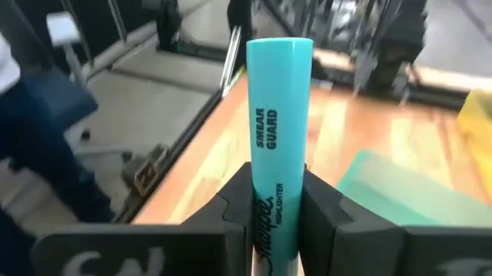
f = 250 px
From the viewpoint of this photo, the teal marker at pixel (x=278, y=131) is 7 cm away.
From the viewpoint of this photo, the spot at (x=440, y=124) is 54 cm away.
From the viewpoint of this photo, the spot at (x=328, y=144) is 50 cm away.
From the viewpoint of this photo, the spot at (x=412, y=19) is 51 cm away.
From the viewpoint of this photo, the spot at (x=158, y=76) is 221 cm away.
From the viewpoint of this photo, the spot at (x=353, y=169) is 40 cm away.
